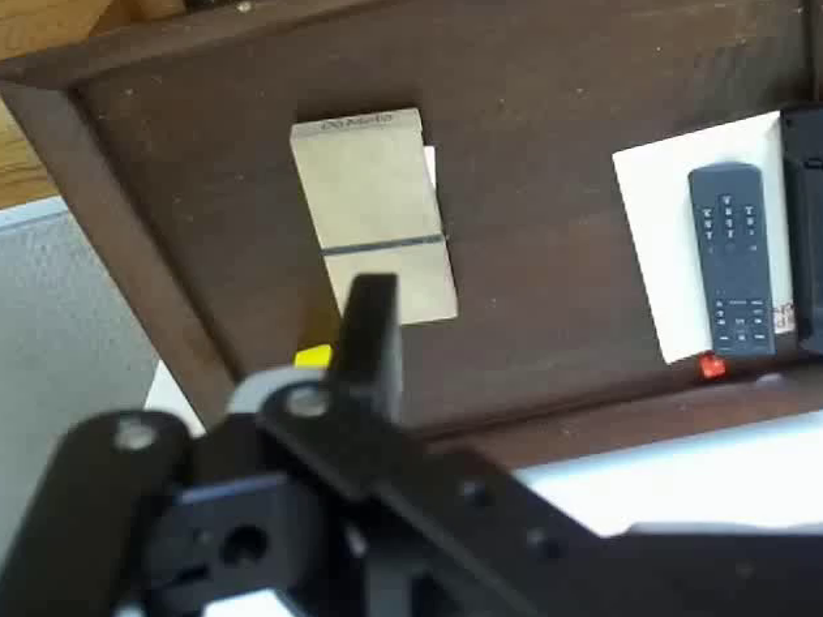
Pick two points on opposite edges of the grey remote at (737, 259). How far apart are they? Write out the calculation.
Real size: about 4.4 cm
Edge pixels: (701, 264), (768, 256)
Apparent size = sqrt((768 - 701)^2 + (264 - 256)^2) = 67 px
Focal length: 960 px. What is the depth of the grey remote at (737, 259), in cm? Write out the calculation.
Distance = focal length * real size / apparent size = 960 * 4.4 / 67 = 63.0 cm
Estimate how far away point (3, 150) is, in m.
1.43
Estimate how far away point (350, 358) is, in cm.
12.8
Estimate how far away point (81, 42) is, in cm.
56.2
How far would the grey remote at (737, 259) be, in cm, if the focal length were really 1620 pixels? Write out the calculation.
Distance = focal length * real size / apparent size = 1620 * 4.4 / 67 = 106.4 cm
